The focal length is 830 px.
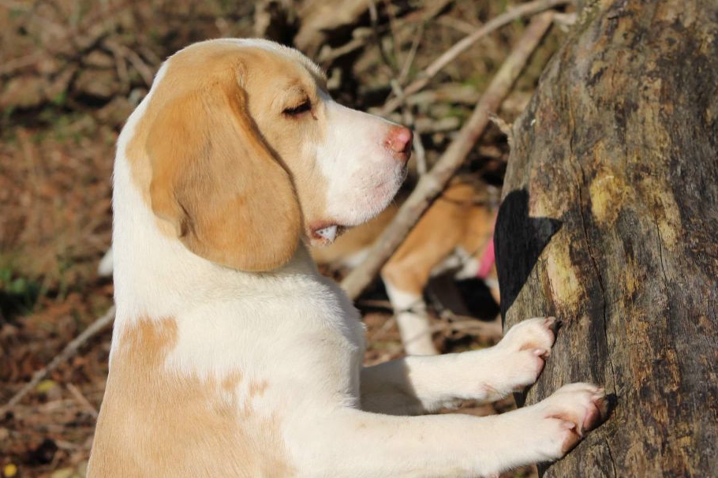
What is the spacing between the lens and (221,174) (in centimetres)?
262

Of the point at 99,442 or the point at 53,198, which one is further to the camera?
the point at 53,198

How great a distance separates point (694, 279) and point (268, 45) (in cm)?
172

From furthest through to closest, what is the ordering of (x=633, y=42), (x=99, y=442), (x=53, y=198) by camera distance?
(x=53, y=198) > (x=633, y=42) > (x=99, y=442)

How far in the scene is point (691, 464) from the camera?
190 centimetres

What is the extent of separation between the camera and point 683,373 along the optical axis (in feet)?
6.84

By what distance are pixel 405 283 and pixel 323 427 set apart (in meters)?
3.83

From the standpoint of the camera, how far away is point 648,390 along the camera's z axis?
2112 millimetres

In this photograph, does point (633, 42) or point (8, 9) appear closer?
point (633, 42)

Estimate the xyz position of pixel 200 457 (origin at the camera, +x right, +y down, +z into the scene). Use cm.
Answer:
(-50, 69, 262)

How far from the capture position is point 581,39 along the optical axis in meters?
3.49

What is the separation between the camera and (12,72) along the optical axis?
10.3 m

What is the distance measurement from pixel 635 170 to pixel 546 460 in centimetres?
108

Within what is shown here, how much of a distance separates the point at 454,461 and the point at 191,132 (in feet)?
4.22

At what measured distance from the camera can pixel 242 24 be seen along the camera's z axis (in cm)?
1004

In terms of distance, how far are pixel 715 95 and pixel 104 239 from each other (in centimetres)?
603

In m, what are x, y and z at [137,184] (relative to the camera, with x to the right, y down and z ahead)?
(-0.73, -0.18, 2.74)

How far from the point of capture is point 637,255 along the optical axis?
8.21ft

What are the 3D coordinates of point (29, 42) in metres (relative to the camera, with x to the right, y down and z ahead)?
(-4.27, -2.55, 10.80)

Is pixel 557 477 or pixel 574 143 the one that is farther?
pixel 574 143

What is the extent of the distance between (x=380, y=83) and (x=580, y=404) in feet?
18.5

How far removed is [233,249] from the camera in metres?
2.59

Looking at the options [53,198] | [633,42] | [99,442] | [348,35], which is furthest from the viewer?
[53,198]
